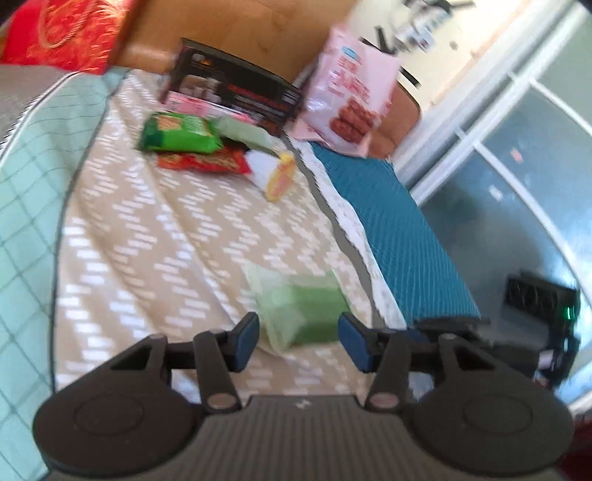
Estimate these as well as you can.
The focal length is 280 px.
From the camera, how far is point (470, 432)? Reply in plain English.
It's roughly 4.2 centimetres from the lens.
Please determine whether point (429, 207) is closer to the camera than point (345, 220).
no
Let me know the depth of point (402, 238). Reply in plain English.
Roughly 41.7 centimetres from the viewpoint.
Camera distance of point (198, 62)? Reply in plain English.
The depth is 26.5 centimetres.
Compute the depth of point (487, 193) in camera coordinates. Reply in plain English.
Somewhere near 57.1 centimetres.
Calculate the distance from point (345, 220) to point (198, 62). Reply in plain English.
27.8 centimetres or so.
